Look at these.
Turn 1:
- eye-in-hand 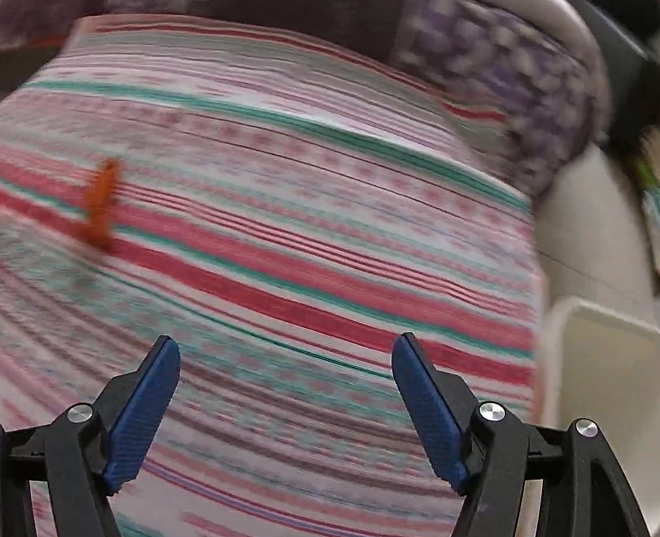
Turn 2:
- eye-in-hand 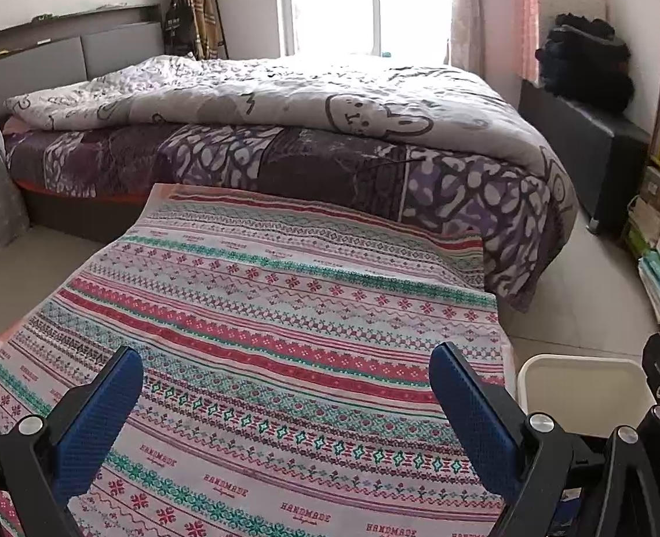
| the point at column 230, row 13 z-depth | 223.1 cm. |
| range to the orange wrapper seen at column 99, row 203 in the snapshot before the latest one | 20.7 cm. |
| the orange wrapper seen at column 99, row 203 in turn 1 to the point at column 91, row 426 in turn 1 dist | 19.7 cm. |
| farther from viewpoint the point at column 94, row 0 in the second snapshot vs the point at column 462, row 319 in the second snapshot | The point at column 94, row 0 in the second snapshot. |
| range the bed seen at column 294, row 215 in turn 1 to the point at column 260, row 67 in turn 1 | 19.0 cm. |
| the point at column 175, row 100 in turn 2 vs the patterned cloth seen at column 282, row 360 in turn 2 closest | The patterned cloth seen at column 282, row 360 in turn 2. |
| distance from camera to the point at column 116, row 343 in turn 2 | 36.5 cm. |
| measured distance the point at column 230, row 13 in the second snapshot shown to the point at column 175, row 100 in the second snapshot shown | 219.7 cm. |
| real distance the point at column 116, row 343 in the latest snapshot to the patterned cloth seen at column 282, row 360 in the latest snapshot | 20.3 cm. |
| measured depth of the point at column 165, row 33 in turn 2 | 191.2 cm. |
